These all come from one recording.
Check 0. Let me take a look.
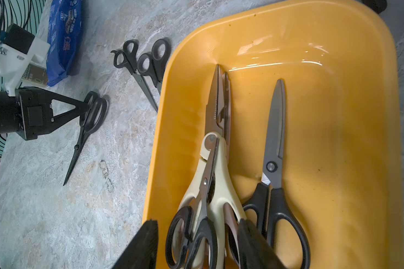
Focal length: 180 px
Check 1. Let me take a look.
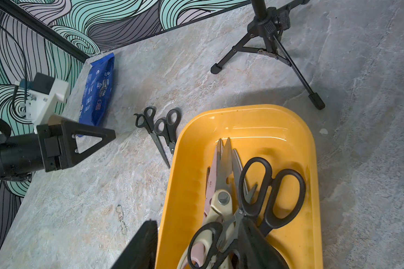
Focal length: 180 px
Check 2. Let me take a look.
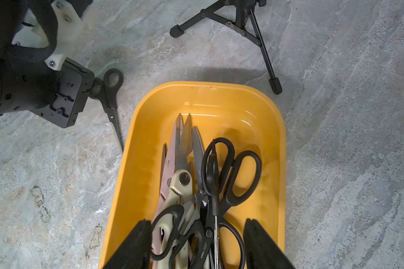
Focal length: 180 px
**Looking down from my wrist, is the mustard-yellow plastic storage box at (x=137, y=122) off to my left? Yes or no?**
Yes.

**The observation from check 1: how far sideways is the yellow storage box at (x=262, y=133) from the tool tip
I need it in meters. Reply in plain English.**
The lateral shift required before the jaws line up with the yellow storage box at (x=262, y=133) is 0.091 meters to the right.

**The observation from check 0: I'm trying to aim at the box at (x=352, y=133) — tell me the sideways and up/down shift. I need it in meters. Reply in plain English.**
To center the box at (x=352, y=133) on the tool axis, the gripper moves 0.121 meters to the right and 0.019 meters up.

